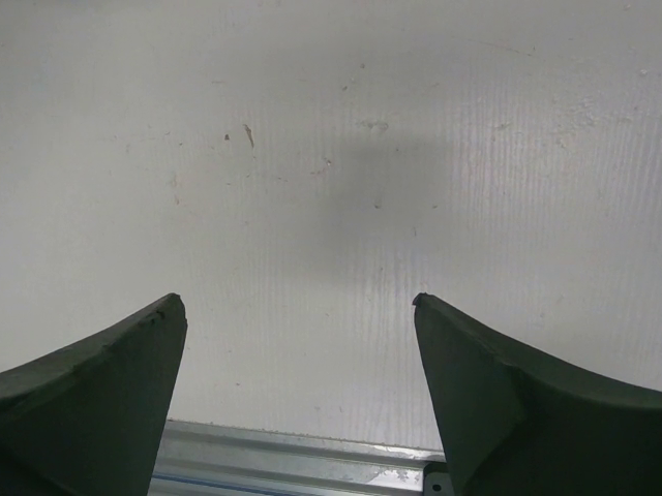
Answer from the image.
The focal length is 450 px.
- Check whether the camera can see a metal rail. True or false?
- true
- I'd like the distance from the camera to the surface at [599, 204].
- 281 mm
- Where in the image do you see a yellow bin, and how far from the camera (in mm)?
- This photo doesn't show any yellow bin.
